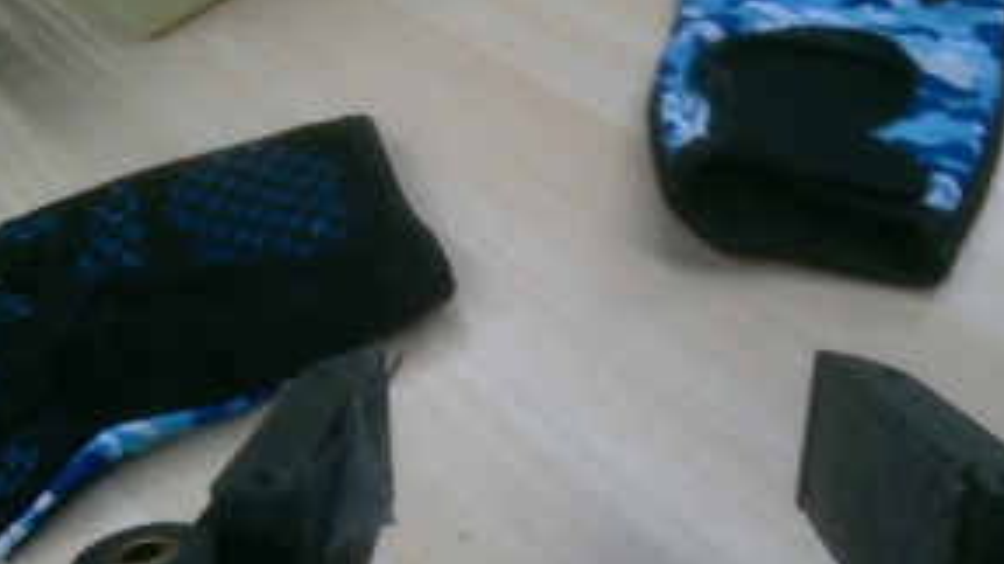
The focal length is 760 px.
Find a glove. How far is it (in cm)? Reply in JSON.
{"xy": [830, 110], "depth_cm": 18.4}
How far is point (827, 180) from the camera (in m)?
0.16
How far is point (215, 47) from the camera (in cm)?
23.9
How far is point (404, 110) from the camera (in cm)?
21.4
